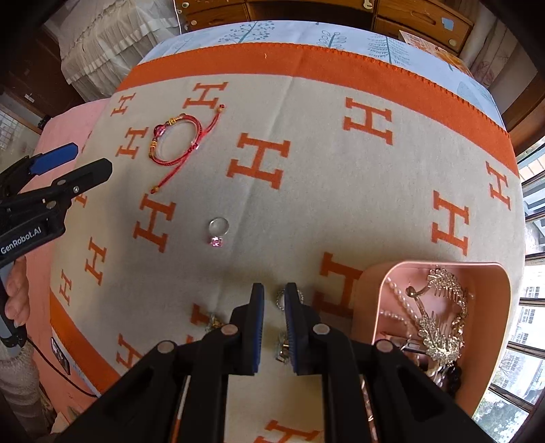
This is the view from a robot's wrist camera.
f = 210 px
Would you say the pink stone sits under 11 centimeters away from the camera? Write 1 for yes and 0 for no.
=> 0
